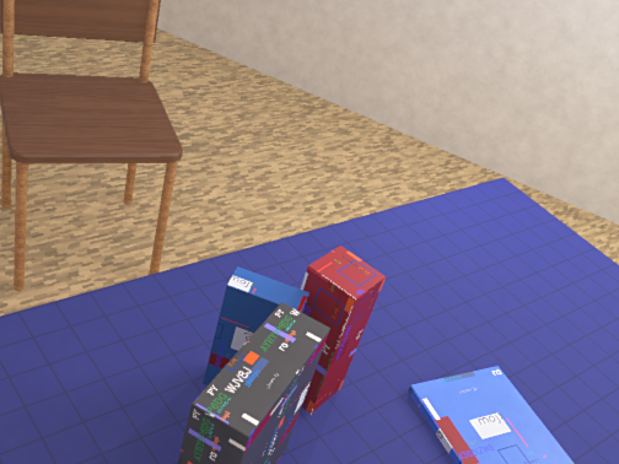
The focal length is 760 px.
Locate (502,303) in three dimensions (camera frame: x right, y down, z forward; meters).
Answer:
(0.319, 0.119, 1.253)

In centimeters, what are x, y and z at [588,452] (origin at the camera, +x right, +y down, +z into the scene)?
(38.2, 30.1, 103.6)

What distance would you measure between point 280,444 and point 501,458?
0.31m

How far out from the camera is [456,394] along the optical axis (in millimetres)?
1043

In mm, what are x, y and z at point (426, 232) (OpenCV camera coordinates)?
(211, 1, 1364)

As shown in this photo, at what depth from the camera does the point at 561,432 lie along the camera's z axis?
3.456 feet

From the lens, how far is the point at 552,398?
1.10 meters

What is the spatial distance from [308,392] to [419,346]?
23.5 cm

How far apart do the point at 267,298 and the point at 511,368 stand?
1.508 ft

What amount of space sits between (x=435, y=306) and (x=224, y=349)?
1.363 feet

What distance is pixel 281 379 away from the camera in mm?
720

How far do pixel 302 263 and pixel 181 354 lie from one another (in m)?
0.29

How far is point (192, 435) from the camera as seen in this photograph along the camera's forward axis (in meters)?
0.69

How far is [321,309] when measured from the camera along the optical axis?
889 millimetres

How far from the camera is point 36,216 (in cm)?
238.5

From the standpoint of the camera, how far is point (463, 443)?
976 mm

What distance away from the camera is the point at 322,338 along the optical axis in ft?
2.55

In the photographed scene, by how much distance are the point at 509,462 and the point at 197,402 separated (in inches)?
19.05
